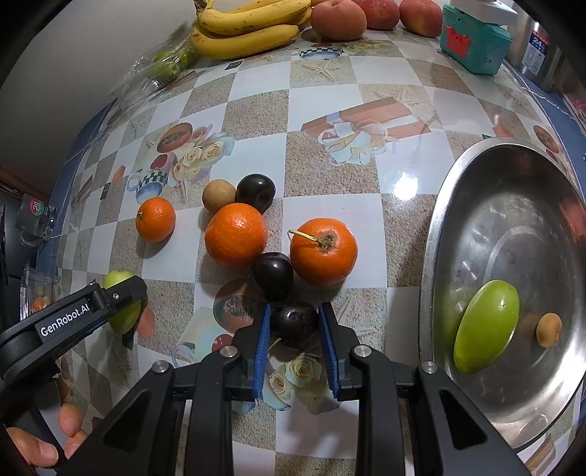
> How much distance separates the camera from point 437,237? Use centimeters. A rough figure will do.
9 cm
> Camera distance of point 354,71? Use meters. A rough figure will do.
0.17 m
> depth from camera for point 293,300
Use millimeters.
137 mm
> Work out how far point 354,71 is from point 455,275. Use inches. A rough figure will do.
8 in
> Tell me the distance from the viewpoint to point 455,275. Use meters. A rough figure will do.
0.11 m
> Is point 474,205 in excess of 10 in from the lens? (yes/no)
no
